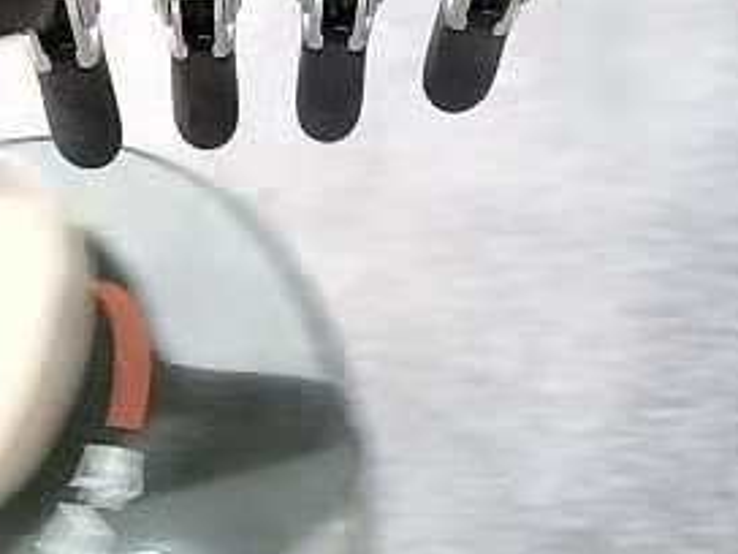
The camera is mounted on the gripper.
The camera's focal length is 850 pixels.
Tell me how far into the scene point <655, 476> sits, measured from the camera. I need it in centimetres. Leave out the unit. 60.7
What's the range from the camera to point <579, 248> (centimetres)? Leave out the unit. 69.5
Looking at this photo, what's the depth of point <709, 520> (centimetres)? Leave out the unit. 58.4
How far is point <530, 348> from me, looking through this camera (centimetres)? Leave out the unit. 67.9
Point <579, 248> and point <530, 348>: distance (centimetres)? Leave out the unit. 8.8
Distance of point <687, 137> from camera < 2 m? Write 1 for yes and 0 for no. 1
